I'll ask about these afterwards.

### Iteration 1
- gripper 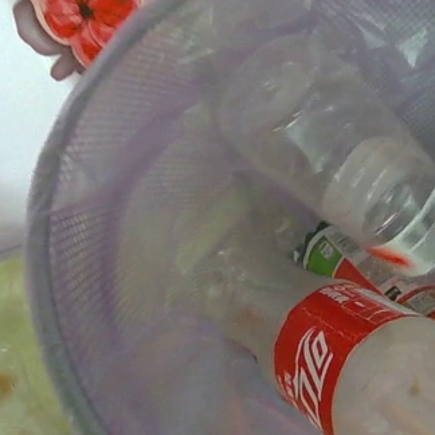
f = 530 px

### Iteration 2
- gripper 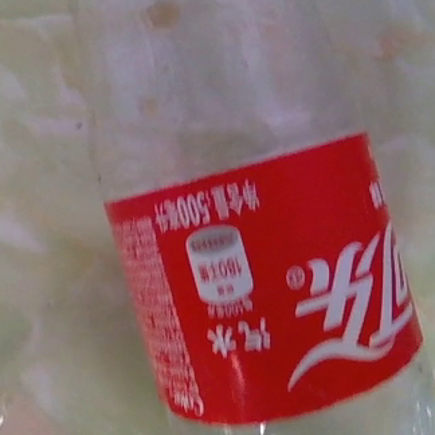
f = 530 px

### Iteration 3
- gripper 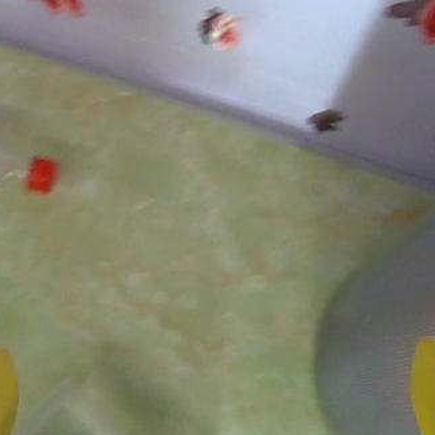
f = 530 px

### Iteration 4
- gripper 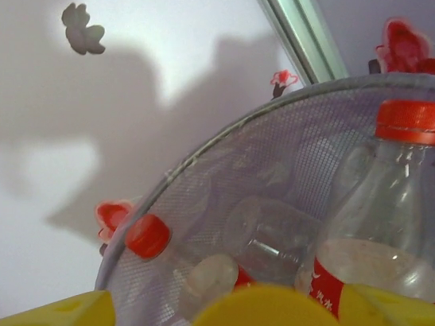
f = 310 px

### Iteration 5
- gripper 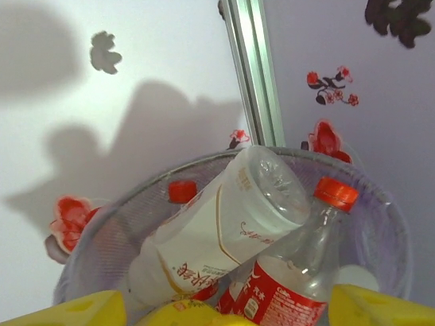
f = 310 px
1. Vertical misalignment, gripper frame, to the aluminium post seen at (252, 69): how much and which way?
Up 0.036 m
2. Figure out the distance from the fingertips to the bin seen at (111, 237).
0.218 m
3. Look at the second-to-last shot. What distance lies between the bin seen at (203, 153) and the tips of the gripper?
0.191 m
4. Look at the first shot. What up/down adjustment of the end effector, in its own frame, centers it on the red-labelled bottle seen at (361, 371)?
Down 0.067 m
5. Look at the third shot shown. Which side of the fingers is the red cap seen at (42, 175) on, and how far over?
Left 0.135 m
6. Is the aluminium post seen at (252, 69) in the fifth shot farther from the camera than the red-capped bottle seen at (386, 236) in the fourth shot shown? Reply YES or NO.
YES
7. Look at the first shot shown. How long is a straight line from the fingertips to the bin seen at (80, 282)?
0.099 m
